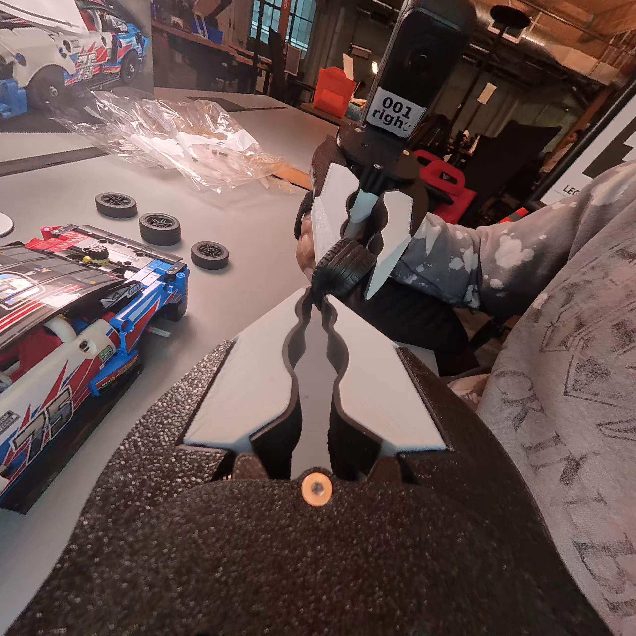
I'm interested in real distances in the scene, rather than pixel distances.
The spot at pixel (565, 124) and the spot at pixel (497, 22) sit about 3.18 m from each other.
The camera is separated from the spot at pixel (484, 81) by 4.72 m.
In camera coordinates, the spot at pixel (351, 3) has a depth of 4.61 m.
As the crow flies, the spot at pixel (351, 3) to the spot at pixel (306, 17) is 0.82 m.
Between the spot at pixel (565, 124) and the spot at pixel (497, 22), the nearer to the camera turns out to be the spot at pixel (497, 22).
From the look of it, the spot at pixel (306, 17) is 4.64 m from the camera.
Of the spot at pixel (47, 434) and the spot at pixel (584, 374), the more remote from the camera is the spot at pixel (584, 374).
